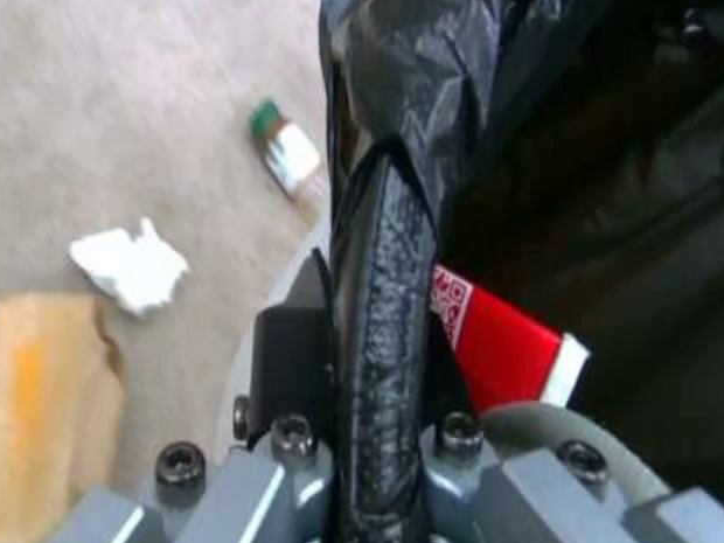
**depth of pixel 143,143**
Around 60.4 cm

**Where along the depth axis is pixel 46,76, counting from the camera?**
Around 55.8 cm

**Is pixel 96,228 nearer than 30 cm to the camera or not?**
No

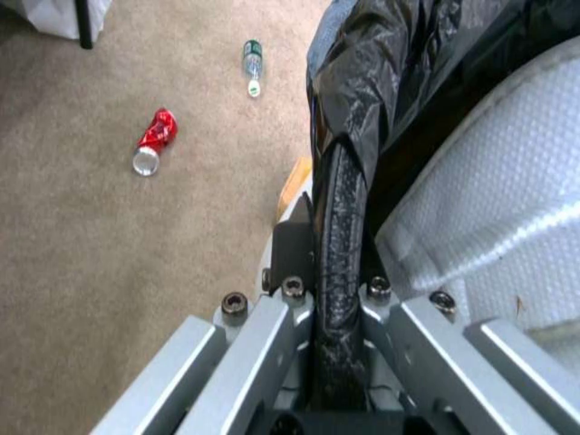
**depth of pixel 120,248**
Around 54.2 cm

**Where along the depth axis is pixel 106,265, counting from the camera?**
Around 51.9 cm

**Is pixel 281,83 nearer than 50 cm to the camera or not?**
No

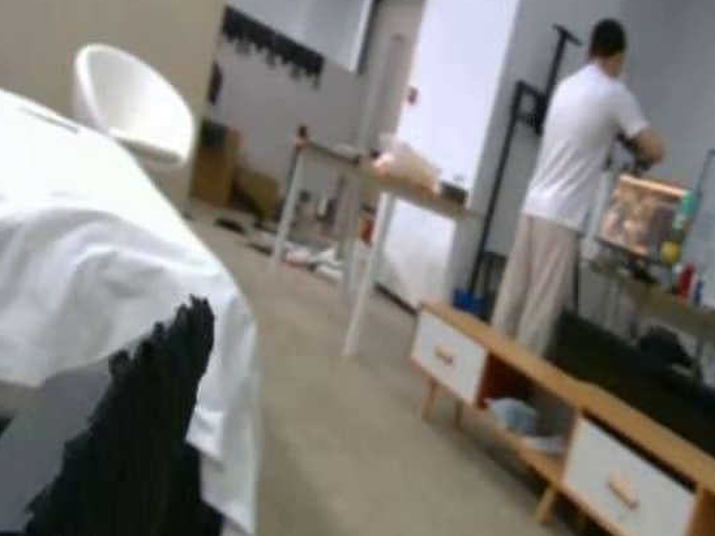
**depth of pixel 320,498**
Around 182.2 cm

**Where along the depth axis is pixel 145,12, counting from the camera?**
Around 390.9 cm

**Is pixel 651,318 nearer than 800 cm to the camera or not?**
Yes

